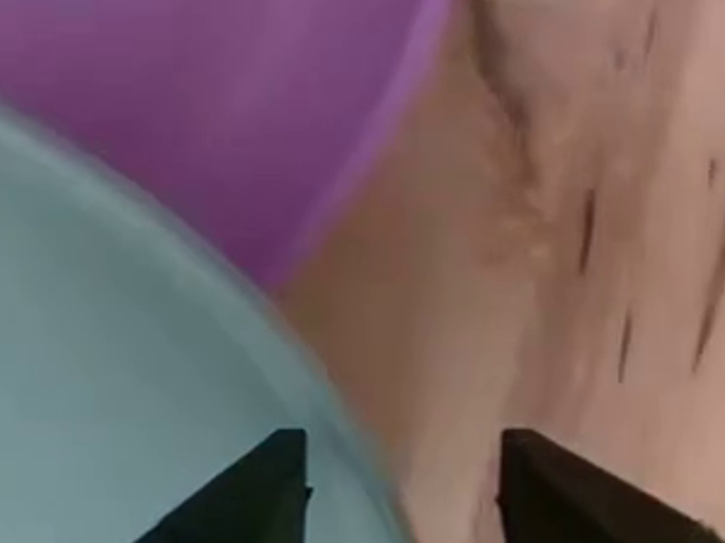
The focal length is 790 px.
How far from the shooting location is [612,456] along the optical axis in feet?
0.476

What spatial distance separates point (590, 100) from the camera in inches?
4.96

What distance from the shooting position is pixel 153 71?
0.121 m

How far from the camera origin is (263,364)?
0.107 meters

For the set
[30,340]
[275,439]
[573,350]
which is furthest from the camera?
[573,350]

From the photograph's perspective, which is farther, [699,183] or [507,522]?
[699,183]

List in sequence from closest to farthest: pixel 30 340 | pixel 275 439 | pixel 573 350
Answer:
1. pixel 275 439
2. pixel 30 340
3. pixel 573 350

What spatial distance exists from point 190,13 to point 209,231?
0.033 meters

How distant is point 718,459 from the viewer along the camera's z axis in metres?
0.145

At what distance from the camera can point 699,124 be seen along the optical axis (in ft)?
0.416

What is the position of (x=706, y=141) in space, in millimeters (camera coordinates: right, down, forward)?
(54, -20, 128)

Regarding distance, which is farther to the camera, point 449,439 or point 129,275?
point 449,439

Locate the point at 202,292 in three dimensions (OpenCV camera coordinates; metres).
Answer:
(-0.022, 0.003, 0.105)

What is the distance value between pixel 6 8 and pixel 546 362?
106 mm

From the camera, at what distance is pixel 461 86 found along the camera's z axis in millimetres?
126

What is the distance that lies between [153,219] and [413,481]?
0.252 feet

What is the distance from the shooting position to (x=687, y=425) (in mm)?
143

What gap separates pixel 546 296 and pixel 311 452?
0.052 m

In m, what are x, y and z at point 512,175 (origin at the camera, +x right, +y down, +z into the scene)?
(0.024, -0.015, 0.130)

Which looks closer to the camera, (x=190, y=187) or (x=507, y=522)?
(x=507, y=522)

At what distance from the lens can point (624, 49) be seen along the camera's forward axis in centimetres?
12.3

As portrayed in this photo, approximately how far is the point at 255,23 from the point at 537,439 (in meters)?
0.071

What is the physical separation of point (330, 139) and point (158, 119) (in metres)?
0.028
